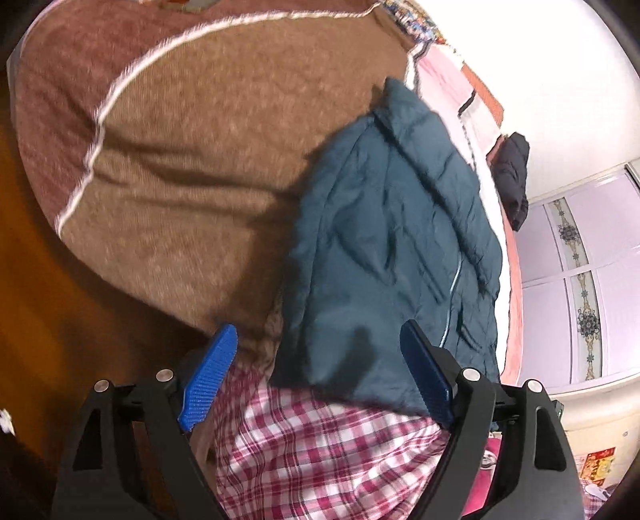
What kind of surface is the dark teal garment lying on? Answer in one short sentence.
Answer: It is lying on a bed covered with a blanket and other fabrics.
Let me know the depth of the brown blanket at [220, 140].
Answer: ~0.174 m
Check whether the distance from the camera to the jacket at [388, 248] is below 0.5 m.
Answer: yep
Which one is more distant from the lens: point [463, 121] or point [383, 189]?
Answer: point [463, 121]
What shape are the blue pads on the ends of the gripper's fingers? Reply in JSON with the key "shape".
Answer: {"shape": "rectangular"}
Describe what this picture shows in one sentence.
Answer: A two-fingered black gripper with blue pads reaches toward a dark teal jacket lying on a bed with a brown blanket, near a pink and white checked cloth.
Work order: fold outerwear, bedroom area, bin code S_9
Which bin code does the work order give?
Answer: Bin code S_9
